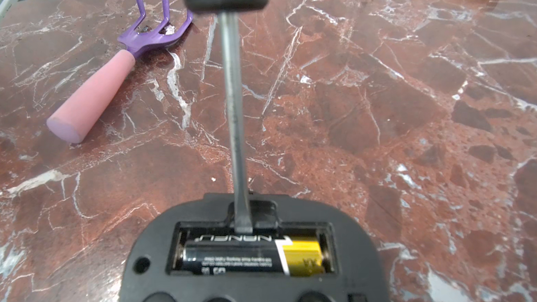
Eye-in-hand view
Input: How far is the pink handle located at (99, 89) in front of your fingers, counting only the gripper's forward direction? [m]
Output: 0.146 m
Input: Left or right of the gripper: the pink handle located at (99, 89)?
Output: Left
